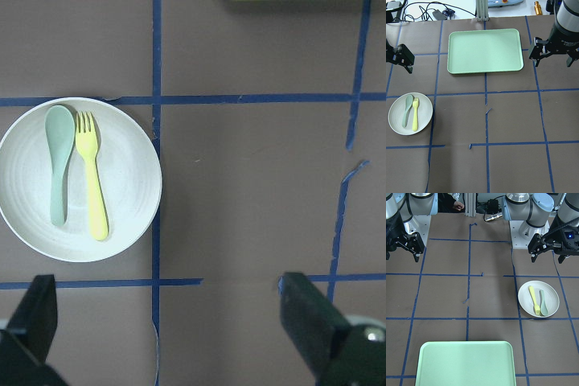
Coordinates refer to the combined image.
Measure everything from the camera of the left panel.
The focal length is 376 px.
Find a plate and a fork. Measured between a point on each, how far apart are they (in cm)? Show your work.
Plate: pixel (22, 178), depth: about 45.4 cm
Fork: pixel (92, 185), depth: about 45.5 cm
Offset in the image plane: about 8.4 cm
Depth offset = 45.5 - 45.4 = 0.1 cm
Straight-line distance = sqrt(offset in the image plane^2 + depth offset^2) = sqrt(8.4^2 + 0.1^2) = 8.4 cm
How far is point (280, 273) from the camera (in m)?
0.50
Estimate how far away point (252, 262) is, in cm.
49.9
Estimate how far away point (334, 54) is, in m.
0.44
